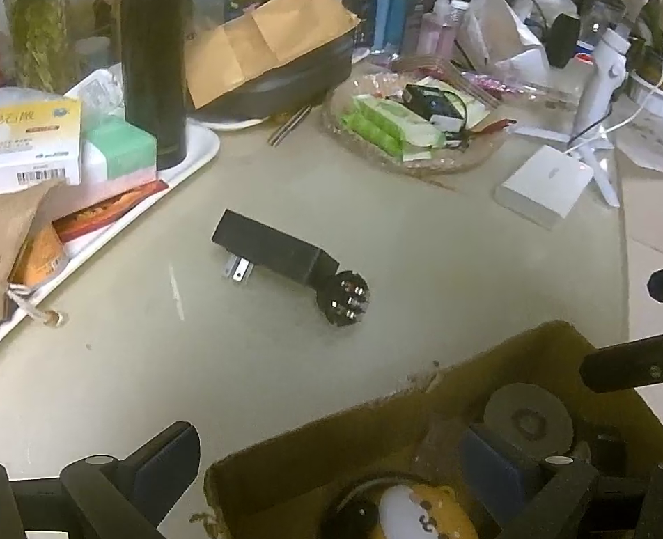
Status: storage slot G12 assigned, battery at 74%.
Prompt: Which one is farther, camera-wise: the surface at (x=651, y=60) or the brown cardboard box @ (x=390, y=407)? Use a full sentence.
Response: Of the surface at (x=651, y=60) and the brown cardboard box @ (x=390, y=407), the one farther from the camera is the surface at (x=651, y=60).

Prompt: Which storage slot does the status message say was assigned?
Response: The assigned storage slot is G12.

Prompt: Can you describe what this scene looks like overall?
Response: A cluttered pale tabletop has a black plug-in device lying in a clear area near the middle. Around it are a white tray with boxes and packets, a basket-like container with green packets, and a small white box with a cable. An open cardboard box holding a plush-like orange and white toy face and other items sits at the bottom, with dark gripper parts at the edges.

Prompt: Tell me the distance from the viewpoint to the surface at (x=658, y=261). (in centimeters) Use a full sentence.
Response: The camera depth at the surface at (x=658, y=261) is 129.8 centimetres.

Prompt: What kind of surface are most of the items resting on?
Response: A pale, cluttered tabletop.

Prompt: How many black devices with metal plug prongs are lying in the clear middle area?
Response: There is one black device with metal prongs there.

